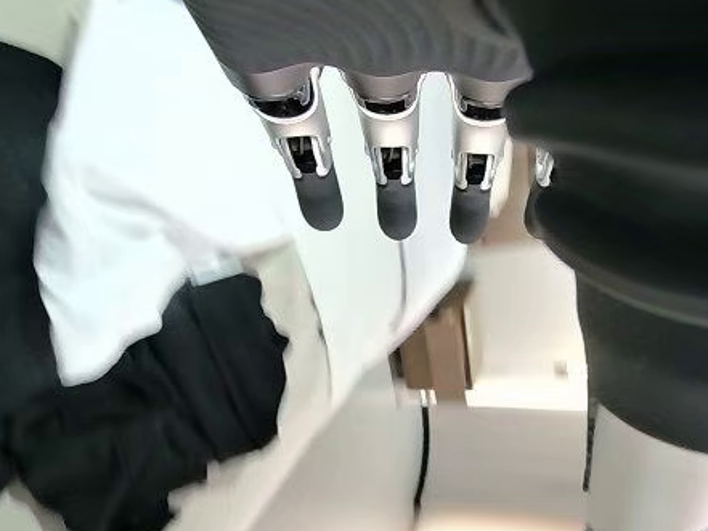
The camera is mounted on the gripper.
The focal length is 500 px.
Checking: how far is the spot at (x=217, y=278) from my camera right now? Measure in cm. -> about 44.7 centimeters
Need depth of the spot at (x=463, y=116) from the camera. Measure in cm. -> about 13.4 centimeters
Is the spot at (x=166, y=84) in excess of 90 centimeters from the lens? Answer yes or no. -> no
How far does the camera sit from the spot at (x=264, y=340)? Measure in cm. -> about 48.1 centimeters
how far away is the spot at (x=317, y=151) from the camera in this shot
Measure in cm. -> about 15.0 centimeters
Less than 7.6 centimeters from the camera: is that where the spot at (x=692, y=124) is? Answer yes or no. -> yes
